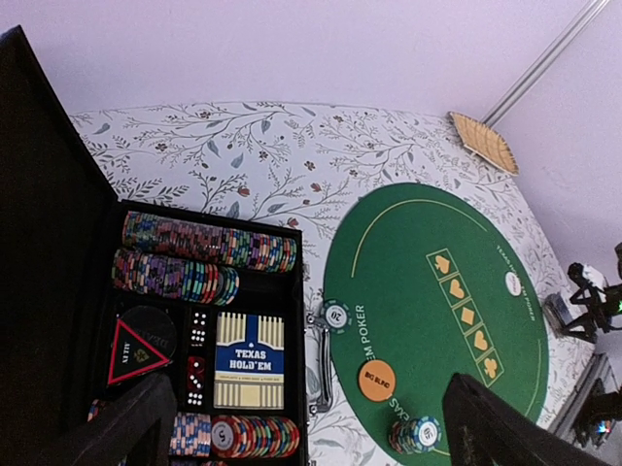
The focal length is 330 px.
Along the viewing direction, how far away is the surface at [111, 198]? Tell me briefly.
Close to 29.4 cm.
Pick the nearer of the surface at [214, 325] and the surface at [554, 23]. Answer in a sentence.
The nearer one is the surface at [214, 325].
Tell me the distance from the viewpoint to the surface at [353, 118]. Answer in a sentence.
I'd estimate 58.7 cm.
